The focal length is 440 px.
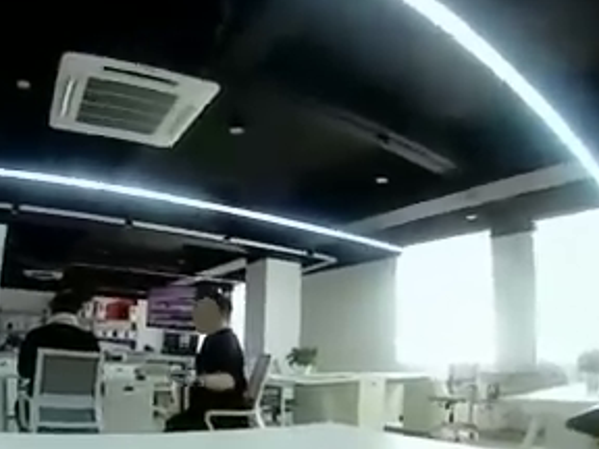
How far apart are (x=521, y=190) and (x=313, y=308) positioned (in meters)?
3.26

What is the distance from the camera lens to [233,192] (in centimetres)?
461.8

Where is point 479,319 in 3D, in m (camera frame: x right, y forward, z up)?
(2.082, 4.673, -1.013)

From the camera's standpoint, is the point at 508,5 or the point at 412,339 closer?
the point at 508,5

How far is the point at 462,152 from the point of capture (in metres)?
3.81

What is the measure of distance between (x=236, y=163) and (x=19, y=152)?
2026 mm

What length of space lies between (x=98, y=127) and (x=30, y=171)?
137.3 centimetres

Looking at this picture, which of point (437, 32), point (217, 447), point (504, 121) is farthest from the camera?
point (504, 121)

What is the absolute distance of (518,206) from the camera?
4546 mm

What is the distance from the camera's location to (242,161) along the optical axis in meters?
4.01

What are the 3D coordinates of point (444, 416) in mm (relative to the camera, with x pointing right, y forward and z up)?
(1617, 4275, -2027)

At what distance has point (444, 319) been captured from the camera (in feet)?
16.31

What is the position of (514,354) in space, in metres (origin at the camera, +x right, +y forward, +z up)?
(2.385, 4.251, -1.317)

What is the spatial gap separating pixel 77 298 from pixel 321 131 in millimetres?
2268

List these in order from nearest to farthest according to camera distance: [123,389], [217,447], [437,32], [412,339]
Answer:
[217,447]
[437,32]
[123,389]
[412,339]

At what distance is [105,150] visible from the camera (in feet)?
11.80

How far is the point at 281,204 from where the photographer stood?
5.00 m

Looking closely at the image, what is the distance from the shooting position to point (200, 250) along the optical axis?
18.309 ft

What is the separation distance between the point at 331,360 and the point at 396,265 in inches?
59.75

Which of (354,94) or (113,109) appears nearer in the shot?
(113,109)

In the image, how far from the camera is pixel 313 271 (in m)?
6.26

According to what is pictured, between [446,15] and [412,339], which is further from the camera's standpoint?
[412,339]

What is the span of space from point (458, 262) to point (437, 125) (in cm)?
222.0
